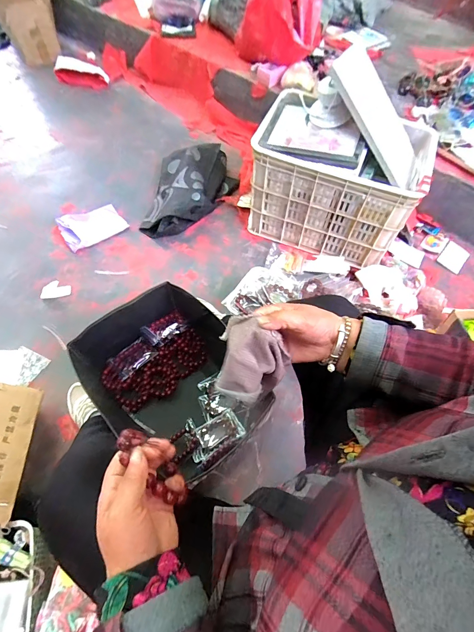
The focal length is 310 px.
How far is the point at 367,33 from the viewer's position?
167.3 cm

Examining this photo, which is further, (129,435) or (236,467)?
(236,467)

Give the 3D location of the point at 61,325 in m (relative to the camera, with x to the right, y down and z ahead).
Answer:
(-0.513, 0.042, 0.952)

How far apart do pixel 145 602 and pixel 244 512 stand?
0.187 meters

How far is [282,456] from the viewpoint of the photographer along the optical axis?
29.50 inches

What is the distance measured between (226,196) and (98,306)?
0.654m

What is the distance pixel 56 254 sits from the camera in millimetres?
1128

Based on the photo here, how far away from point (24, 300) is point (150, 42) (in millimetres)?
1421

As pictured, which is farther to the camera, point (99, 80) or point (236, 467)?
point (99, 80)

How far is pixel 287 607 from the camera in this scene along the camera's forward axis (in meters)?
0.183

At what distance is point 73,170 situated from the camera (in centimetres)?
133.6

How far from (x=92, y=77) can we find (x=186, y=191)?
1107 millimetres

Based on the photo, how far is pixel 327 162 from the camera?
2.978ft

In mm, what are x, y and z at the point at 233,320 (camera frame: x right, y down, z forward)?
(-3, 11, 377)

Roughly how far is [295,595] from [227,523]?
0.679ft

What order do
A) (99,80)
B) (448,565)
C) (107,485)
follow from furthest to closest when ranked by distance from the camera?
(99,80) > (107,485) > (448,565)

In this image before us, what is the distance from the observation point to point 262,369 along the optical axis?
0.356 m

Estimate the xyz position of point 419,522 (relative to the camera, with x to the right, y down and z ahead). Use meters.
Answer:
(0.105, 0.120, 0.160)

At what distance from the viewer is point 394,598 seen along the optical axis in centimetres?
13.9

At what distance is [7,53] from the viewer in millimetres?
1978

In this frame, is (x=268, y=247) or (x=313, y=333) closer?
(x=313, y=333)

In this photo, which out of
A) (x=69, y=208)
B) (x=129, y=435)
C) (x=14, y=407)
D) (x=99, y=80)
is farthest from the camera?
(x=99, y=80)

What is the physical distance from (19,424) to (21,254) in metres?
0.726
